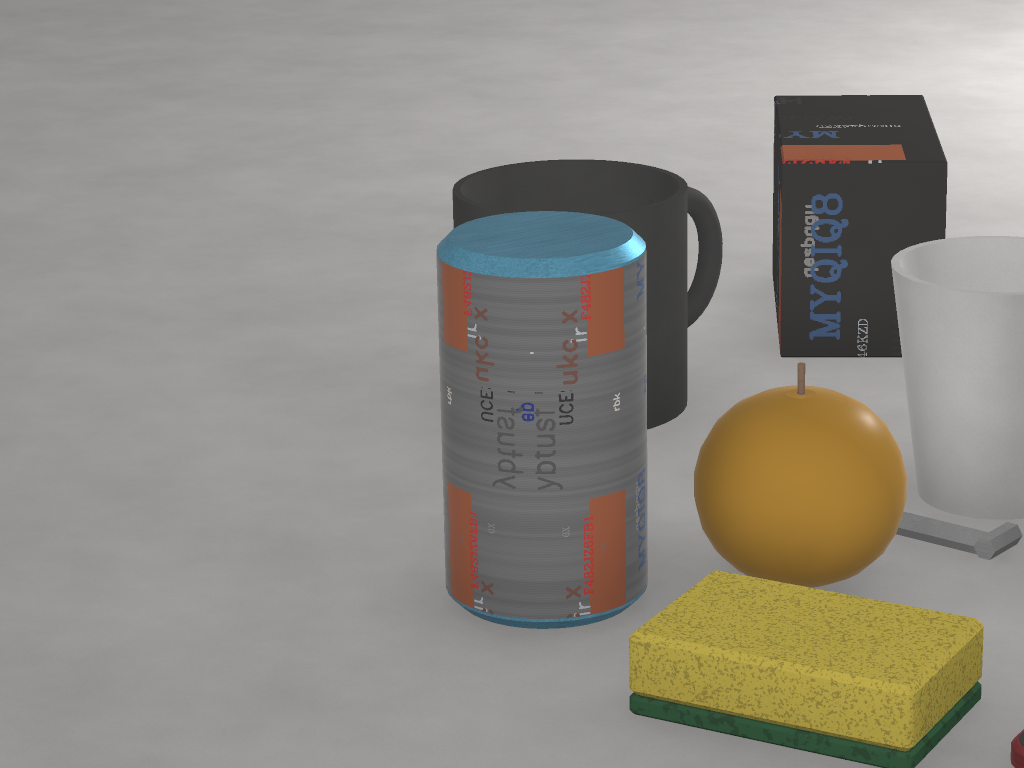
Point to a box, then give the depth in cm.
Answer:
[849, 216], 113.9 cm

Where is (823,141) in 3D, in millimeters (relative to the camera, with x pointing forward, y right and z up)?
(1166, 129, 101)

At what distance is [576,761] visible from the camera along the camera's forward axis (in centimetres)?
80.0

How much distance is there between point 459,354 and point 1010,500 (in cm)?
22.0

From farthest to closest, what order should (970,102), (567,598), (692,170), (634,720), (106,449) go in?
(970,102) → (692,170) → (106,449) → (567,598) → (634,720)

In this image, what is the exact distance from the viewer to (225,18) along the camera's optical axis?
6.278ft

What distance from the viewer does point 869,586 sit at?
0.921 meters

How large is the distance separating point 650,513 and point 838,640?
0.604 feet

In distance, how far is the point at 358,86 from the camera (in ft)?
5.551

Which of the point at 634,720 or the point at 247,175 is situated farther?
the point at 247,175

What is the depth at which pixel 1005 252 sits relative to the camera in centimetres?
101.0

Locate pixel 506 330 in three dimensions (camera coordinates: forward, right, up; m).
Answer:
(0.860, -0.002, 0.016)

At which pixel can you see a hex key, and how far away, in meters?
(960, 535), 0.948 meters

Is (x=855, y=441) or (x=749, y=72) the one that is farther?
(x=749, y=72)

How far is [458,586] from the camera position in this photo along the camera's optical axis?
0.901 metres

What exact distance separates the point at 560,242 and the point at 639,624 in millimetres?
125

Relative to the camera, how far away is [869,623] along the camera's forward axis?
2.707 feet

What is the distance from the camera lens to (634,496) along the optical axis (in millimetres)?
891

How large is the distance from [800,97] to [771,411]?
0.376 meters
